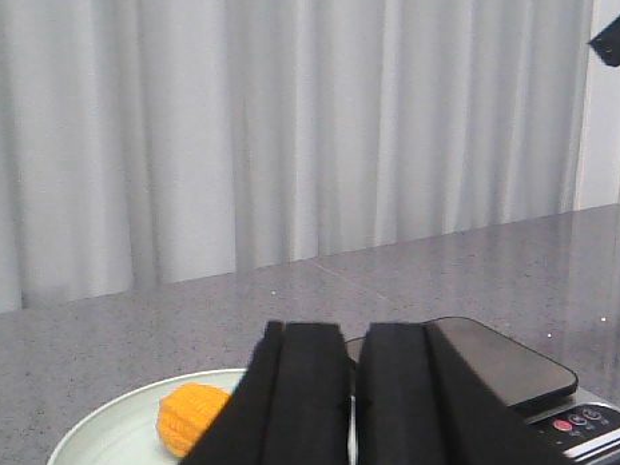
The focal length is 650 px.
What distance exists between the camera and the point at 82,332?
2.139 ft

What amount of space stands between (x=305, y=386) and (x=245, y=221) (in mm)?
743

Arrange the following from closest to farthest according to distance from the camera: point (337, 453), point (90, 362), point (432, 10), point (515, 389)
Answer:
1. point (337, 453)
2. point (515, 389)
3. point (90, 362)
4. point (432, 10)

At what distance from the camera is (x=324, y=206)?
2.847ft

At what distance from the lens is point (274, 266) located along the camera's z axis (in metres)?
0.83

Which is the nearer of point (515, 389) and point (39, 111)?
point (515, 389)

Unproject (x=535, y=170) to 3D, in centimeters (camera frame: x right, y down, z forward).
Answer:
(37.3, -10.3, 106.3)

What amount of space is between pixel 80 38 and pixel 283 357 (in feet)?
2.14

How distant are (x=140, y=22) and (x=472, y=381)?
694 millimetres

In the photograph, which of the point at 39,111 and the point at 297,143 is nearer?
the point at 39,111

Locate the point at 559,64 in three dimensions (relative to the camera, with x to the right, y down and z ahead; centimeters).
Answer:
(40.6, -27.4, 104.2)

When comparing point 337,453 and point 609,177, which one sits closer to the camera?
point 337,453

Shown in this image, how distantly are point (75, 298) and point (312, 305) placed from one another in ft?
0.86

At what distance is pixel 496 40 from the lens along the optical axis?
962 mm

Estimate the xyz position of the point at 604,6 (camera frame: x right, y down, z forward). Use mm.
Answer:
(497, -383, 1074)

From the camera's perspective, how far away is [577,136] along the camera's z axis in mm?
1106

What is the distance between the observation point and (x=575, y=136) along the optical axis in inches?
43.31

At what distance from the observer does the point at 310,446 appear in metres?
0.08

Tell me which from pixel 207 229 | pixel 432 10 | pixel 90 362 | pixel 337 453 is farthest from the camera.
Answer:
pixel 432 10

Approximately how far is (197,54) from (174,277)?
258 mm

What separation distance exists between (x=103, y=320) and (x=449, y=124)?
1.794 feet

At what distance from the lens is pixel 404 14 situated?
869 millimetres

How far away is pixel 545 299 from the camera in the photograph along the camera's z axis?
0.69 meters
